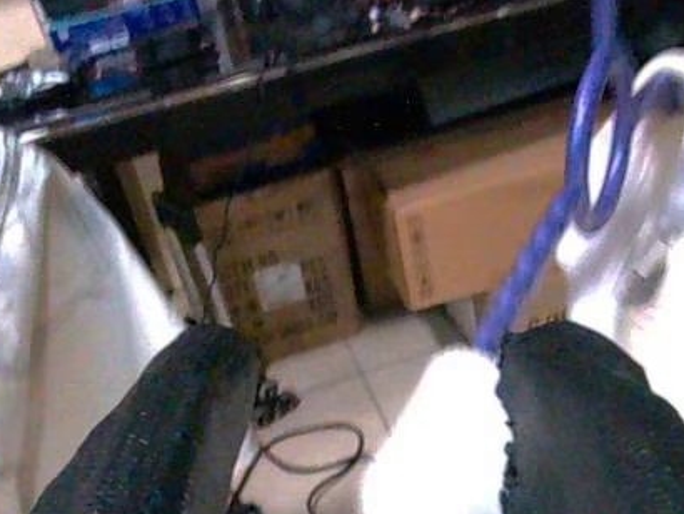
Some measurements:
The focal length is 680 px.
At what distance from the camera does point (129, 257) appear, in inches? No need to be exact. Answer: Approximately 22 inches.
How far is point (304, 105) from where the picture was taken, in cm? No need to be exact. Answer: Approximately 93 centimeters.
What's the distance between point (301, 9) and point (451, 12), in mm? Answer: Approximately 263 millimeters.
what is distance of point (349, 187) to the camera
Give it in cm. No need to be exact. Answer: Approximately 134 centimeters.
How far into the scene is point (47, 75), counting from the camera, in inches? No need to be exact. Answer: Approximately 39 inches.
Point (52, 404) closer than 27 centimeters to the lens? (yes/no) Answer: No.
